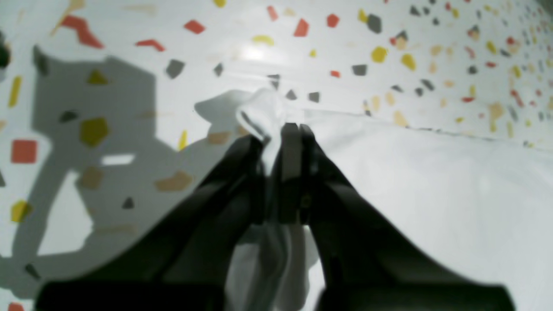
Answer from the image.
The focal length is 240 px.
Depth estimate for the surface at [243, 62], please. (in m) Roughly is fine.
0.12 metres
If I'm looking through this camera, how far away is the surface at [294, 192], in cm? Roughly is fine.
10 centimetres
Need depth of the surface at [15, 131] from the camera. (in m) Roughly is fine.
0.09 metres
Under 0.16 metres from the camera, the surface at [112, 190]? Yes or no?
yes
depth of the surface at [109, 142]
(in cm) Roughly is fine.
10 centimetres
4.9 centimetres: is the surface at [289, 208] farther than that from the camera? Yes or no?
yes
